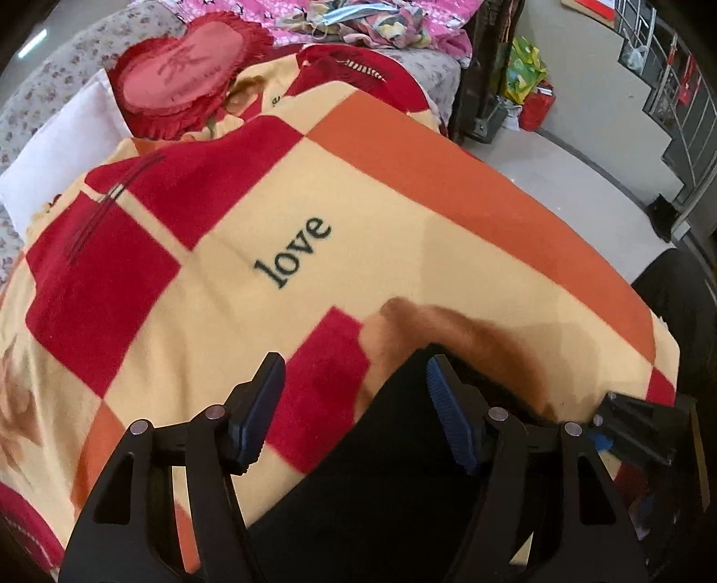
Tell me if the spot at x=384, y=306 is farther away than the spot at x=479, y=124.
No.
Which one is closer to the lens, the spot at x=296, y=67 or the spot at x=147, y=164, in this image?
The spot at x=147, y=164, it seems.
For the log: distance between the spot at x=147, y=164 and the spot at x=296, y=67? [meters]
Around 0.37 metres, point to point.
What distance is the spot at x=238, y=250 from the camera at? [meters]
Roughly 0.16 metres.
How far from the spot at x=268, y=440 is the spot at x=384, y=306? [meters]
Estimated: 0.10 metres.
From the camera, how far is the spot at x=268, y=440? [meters]
About 0.13 metres from the camera.
Compute the depth of the spot at x=438, y=519 in camera coordinates. [meters]
Maybe 0.09 metres.
